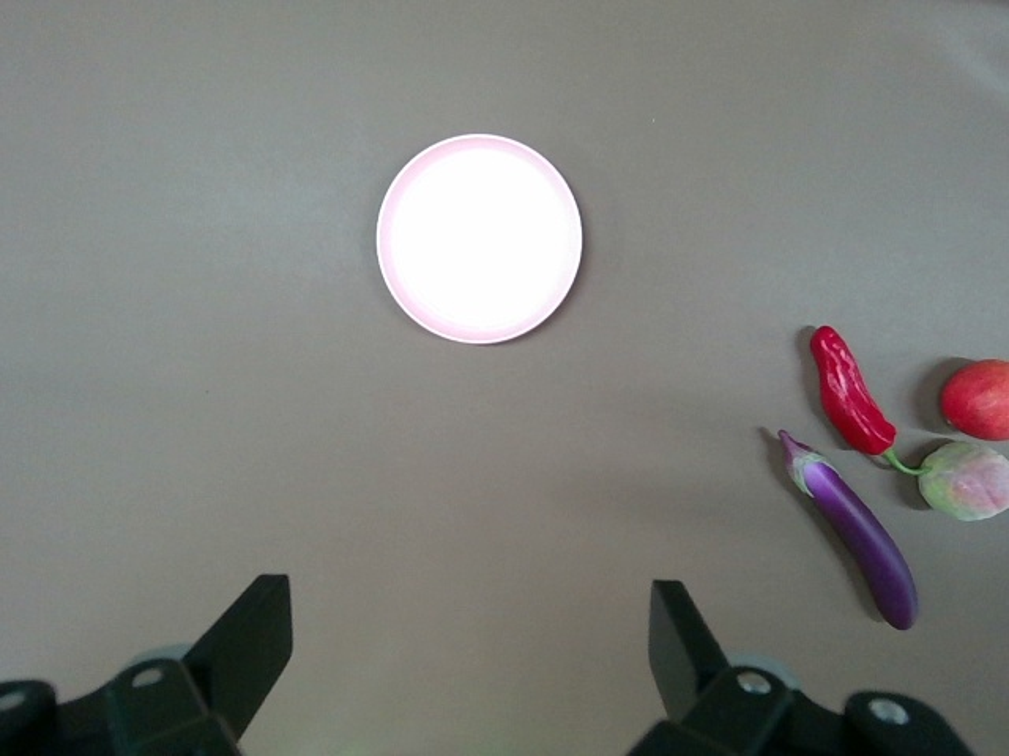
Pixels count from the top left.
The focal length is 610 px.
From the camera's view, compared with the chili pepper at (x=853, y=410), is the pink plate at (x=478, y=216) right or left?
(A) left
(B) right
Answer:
(A)
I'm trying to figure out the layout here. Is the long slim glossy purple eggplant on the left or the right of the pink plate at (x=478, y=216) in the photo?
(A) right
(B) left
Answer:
(A)
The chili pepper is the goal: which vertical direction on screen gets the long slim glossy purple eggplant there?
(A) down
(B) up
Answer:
(B)
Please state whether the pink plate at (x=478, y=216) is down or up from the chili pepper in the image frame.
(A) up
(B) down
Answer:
(A)
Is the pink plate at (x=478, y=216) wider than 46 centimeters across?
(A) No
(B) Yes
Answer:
(A)
